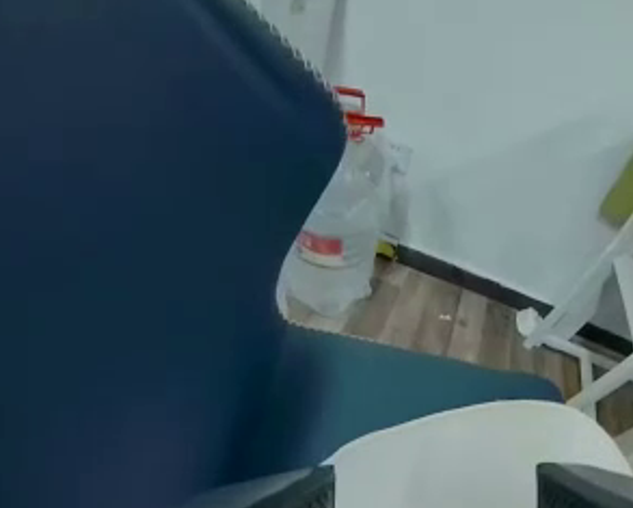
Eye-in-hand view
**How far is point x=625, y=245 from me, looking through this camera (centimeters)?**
It's about 55.0 cm away.

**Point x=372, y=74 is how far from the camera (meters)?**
Maybe 0.837 m.

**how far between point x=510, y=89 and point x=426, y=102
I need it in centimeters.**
Approximately 21.9 cm.

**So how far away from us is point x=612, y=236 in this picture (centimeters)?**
Maybe 68.2 cm.

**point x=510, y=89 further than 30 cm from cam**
yes

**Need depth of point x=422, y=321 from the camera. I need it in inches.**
It's about 38.2 in away.

